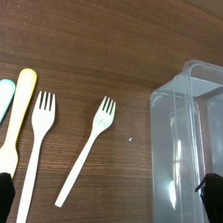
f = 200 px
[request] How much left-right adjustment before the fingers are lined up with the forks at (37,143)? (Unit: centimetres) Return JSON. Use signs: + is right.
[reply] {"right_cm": -8.9}
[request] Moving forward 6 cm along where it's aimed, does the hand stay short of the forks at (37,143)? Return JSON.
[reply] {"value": true}
